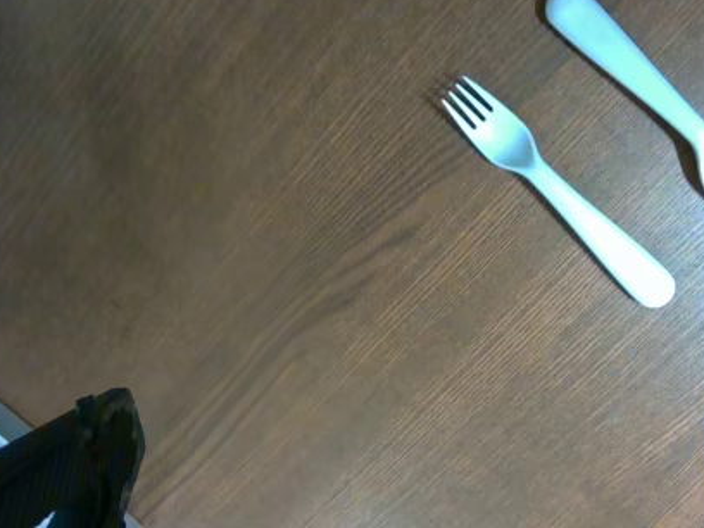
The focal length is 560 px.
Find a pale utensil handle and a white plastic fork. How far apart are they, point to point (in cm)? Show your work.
Pale utensil handle: pixel (635, 270), depth ≈ 29.5 cm
White plastic fork: pixel (497, 133), depth ≈ 29.2 cm
Offset in the image plane ≈ 10.3 cm
Depth offset = 29.5 - 29.2 = 0.3 cm
Distance = √(offset in the image plane² + depth offset²) = √(10.3² + 0.3²) = 10.3 cm
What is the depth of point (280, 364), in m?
0.327
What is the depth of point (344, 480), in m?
0.335
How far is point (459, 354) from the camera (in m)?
0.317
